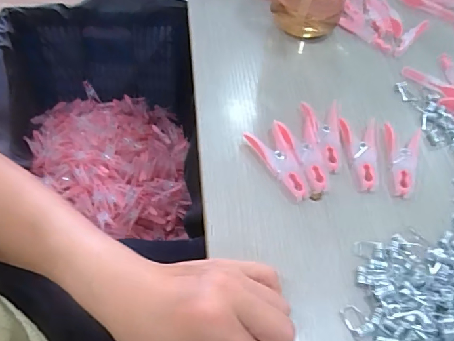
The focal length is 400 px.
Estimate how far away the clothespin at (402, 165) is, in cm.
36.9
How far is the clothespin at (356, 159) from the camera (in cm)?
37.1
